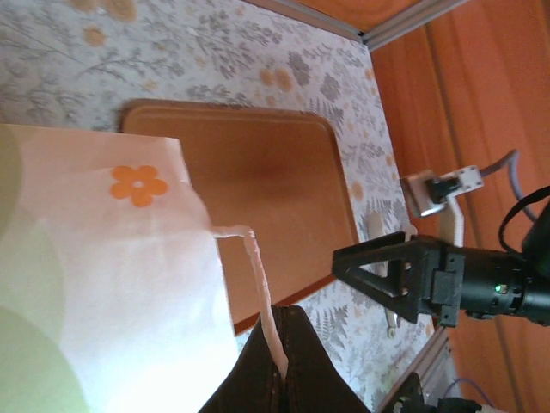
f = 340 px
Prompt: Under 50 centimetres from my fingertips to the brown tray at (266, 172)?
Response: Yes.

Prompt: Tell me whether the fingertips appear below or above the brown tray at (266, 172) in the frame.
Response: Below.

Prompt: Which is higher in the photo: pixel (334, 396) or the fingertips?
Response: The fingertips.

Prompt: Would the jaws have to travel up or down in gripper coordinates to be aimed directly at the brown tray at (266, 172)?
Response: Down.

